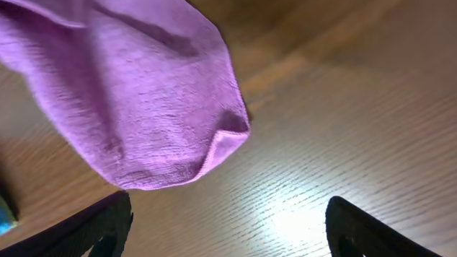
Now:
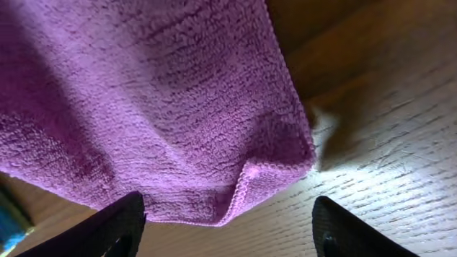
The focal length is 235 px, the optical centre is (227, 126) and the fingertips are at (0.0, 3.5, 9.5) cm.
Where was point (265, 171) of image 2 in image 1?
[226, 136]
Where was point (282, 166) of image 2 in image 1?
[234, 133]
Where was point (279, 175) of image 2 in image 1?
[233, 138]
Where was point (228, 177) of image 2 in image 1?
[204, 148]
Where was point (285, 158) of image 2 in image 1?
[236, 129]
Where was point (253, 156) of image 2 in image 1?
[220, 128]
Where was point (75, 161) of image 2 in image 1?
[106, 138]
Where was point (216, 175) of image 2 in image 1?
[198, 147]
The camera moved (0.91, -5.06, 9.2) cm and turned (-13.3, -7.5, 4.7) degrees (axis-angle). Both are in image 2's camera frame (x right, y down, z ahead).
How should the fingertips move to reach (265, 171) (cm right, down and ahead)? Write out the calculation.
Match in image 1: (226, 136)
Lens distortion: small
Corrected for the turn = (226, 136) rotated by (13.3, 7.5, -4.7) degrees = (256, 79)
Disparity in y = 79 - 171 = -92 px
Pixels from centre = 79 - 126 = -47 px
Depth = (focal length * move down - pixels from centre * move ahead) / disparity = (235 * (-5.06) - (-47) * 9.2) / (-92) = (-1189.1 - (-432.4)) / (-92) = -756.7 / (-92) = 8.2 cm
Right of the camera = (x - centre x) * depth / focal length = (265 - 227) * 8.2 / 235 = 1.3 cm
Down from the camera = (y - centre y) * depth / focal length = (171 - 126) * 8.2 / 235 = 1.6 cm
From the fingertips = (right, down, depth) - fingertips = (1.3, 1.6, 8.2) - (0.0, 3.5, 9.5) = (1.3, -1.9, -1.3) cm
Would the fingertips close on that exact spot? no
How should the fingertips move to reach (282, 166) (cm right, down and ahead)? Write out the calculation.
Match in image 1: (234, 133)
Lens distortion: small
Corrected for the turn = (234, 133) rotated by (13.3, 7.5, -4.7) degrees = (264, 76)
Disparity in y = 76 - 166 = -90 px
Pixels from centre = 76 - 126 = -50 px
Depth = (focal length * move down - pixels from centre * move ahead) / disparity = (235 * (-5.06) - (-50) * 9.2) / (-90) = (-1189.1 - (-460)) / (-90) = -729.1 / (-90) = 8.1 cm
Right of the camera = (x - centre x) * depth / focal length = (282 - 227) * 8.1 / 235 = 1.9 cm
Down from the camera = (y - centre y) * depth / focal length = (166 - 126) * 8.1 / 235 = 1.4 cm
From the fingertips = (right, down, depth) - fingertips = (1.9, 1.4, 8.1) - (0.0, 3.5, 9.5) = (1.9, -2.1, -1.4) cm
Would the fingertips close on that exact spot? no
